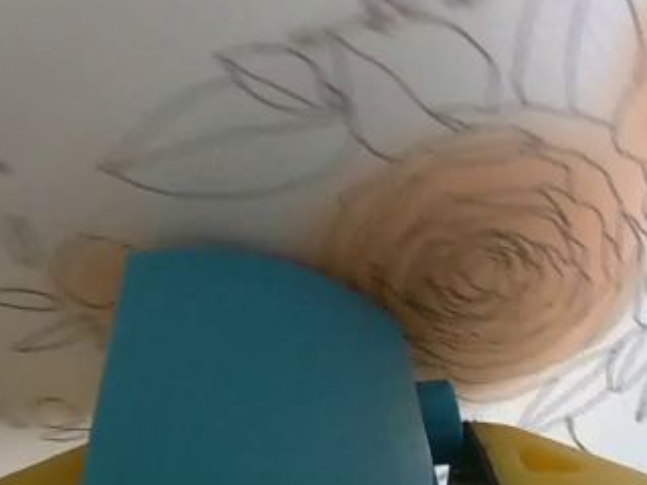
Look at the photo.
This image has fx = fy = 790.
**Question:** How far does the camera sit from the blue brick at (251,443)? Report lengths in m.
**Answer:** 0.070

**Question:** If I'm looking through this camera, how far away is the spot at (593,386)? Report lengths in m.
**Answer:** 0.106

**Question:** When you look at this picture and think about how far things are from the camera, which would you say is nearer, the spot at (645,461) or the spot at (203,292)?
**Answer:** spot at (203,292)

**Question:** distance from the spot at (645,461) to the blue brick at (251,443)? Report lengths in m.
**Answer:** 0.071

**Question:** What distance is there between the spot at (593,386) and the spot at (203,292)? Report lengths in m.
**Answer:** 0.055

